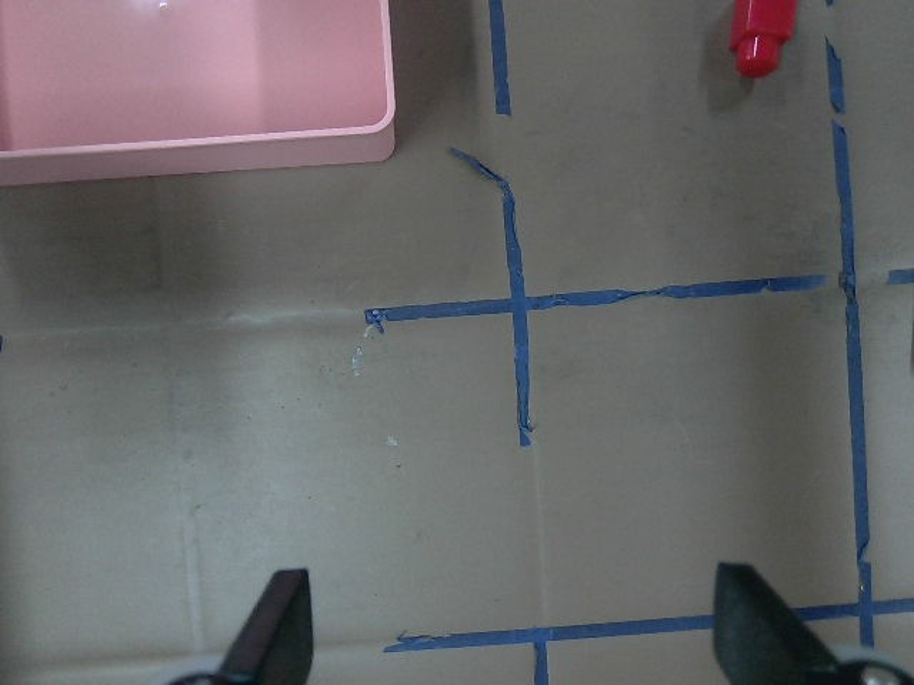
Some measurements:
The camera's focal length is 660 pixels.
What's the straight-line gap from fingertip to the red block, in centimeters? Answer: 43 cm.
